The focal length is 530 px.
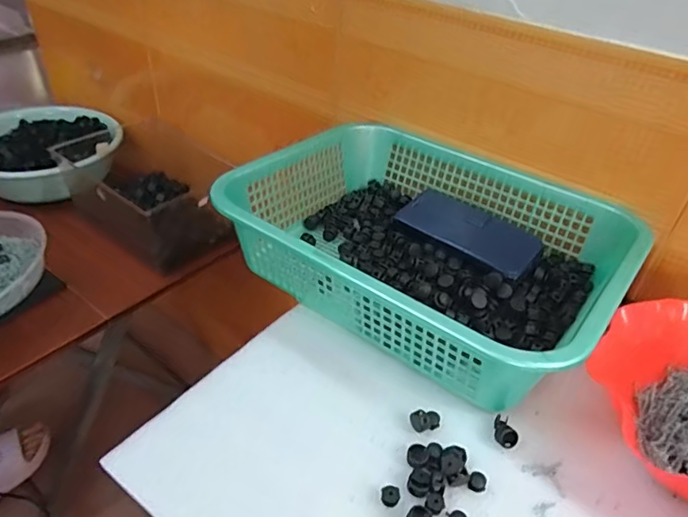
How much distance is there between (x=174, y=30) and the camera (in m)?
0.969

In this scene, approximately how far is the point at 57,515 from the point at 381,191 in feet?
3.049

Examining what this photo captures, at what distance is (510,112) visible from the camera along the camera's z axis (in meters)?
0.604

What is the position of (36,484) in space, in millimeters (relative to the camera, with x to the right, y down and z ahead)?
(-613, 450, 1050)

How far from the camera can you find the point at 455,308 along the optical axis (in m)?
0.524

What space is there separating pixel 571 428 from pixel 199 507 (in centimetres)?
30.9

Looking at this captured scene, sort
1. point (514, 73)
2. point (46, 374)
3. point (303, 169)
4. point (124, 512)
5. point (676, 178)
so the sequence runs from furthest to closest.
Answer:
point (46, 374) > point (124, 512) > point (303, 169) > point (514, 73) > point (676, 178)

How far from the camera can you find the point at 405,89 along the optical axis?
679 mm

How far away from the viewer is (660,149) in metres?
0.521

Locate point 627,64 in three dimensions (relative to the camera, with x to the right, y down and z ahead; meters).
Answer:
(0.277, -0.190, 0.516)

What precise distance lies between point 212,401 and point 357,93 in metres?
0.469

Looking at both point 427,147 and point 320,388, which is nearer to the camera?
point 320,388

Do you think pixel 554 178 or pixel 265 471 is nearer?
pixel 265 471

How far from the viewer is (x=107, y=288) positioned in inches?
33.47

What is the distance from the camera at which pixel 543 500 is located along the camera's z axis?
1.308 feet

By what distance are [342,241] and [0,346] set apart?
54.2cm

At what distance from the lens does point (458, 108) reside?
64.2cm

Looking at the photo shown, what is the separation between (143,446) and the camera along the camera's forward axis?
410mm

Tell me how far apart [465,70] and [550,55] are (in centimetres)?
9.5

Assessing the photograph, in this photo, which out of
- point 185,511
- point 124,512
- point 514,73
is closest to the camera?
point 185,511

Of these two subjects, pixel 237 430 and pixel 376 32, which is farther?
pixel 376 32

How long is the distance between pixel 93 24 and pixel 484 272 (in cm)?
99.1

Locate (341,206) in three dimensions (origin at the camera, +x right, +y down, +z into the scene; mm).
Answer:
(-4, -68, 688)
